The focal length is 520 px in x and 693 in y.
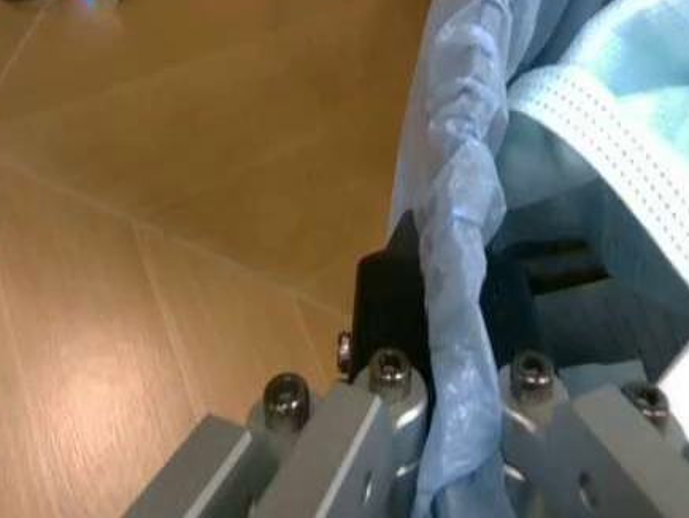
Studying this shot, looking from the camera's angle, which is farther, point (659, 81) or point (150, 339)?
point (150, 339)

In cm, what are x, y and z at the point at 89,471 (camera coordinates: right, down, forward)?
(-26.1, 16.4, 56.3)

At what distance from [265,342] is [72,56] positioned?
1.238 feet

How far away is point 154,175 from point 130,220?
0.172ft

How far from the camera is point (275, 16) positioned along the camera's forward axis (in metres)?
0.781

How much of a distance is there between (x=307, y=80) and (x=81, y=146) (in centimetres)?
29.9

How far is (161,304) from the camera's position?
0.626m

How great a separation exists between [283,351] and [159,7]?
40.8 centimetres

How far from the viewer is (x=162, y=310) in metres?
0.625

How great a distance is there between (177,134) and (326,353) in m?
0.289

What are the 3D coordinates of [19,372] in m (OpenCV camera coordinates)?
(-0.339, 0.089, 0.577)

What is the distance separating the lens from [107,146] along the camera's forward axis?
669 millimetres

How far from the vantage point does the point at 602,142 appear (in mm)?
146

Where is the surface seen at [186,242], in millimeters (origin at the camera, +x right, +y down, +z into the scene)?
(-191, -15, 654)

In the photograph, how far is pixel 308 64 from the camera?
769 millimetres

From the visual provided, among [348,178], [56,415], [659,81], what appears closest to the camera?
[659,81]

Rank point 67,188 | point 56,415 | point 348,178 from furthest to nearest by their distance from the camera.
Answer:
point 348,178, point 67,188, point 56,415

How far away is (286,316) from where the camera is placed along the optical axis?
25.70 inches

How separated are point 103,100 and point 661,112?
0.666 metres

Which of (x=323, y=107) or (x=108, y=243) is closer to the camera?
(x=108, y=243)

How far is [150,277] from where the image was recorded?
24.91 inches

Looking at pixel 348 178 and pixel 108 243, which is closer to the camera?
pixel 108 243

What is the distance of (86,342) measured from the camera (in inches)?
23.57
